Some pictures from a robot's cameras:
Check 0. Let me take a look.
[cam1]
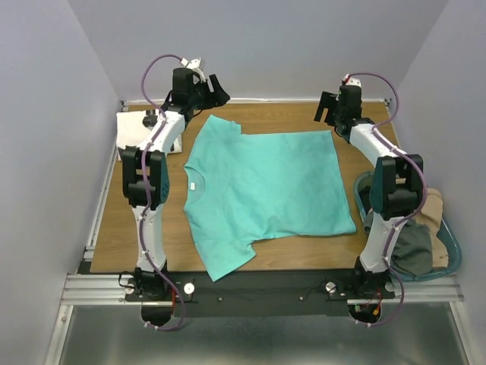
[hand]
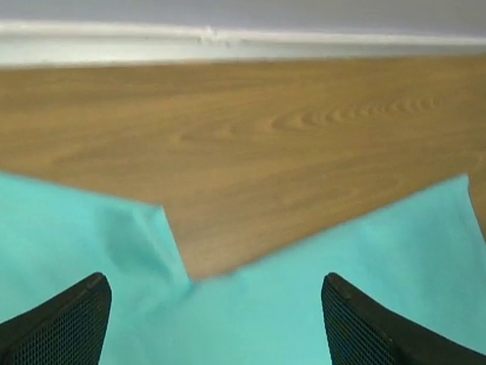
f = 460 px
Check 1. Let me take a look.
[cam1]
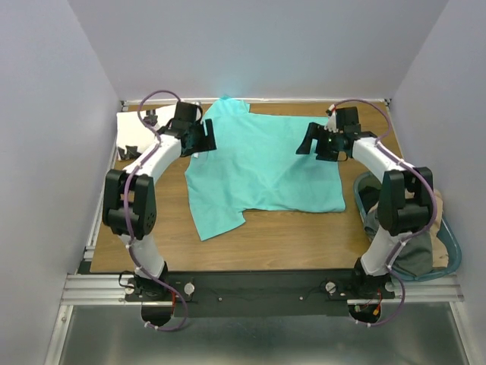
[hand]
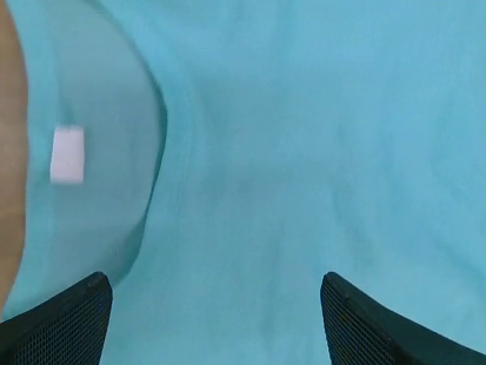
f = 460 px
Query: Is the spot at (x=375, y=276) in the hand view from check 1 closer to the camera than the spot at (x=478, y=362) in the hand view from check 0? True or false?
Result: False.
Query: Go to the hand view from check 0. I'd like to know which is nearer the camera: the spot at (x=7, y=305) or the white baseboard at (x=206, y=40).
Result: The spot at (x=7, y=305).
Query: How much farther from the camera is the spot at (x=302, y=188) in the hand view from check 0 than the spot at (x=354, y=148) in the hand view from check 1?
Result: 15.0 cm.
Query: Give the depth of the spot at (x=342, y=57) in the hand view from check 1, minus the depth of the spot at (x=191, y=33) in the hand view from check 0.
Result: -14.9 cm.
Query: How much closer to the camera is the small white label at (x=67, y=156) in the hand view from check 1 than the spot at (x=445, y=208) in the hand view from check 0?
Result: 28.5 cm.
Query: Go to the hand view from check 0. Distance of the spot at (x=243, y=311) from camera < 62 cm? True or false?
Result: True.
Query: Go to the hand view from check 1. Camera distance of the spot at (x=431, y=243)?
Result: About 28.3 cm.
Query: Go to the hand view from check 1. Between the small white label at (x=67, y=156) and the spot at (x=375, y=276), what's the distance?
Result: About 18.6 cm.
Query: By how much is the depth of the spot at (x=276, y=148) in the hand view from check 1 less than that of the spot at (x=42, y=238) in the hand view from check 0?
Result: 4.2 cm.
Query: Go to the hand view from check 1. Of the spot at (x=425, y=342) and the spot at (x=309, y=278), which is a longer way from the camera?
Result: The spot at (x=309, y=278).
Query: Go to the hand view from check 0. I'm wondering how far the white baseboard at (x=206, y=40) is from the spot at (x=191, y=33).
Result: About 1.4 cm.
